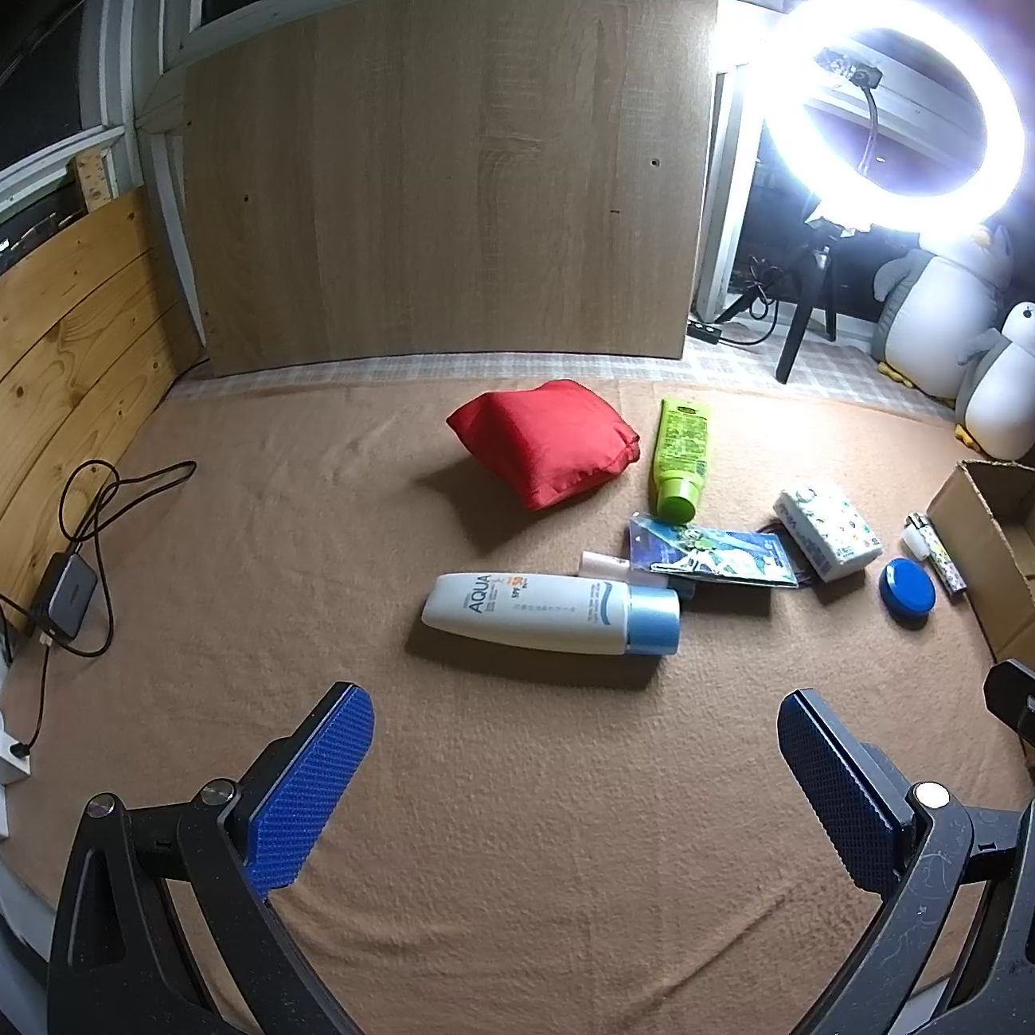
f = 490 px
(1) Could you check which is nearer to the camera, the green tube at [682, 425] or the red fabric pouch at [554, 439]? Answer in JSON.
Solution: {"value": "red fabric pouch"}
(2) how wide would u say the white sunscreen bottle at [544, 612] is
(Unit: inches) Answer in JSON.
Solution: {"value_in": 1.7}
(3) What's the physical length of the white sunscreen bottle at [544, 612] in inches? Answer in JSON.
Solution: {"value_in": 5.7}
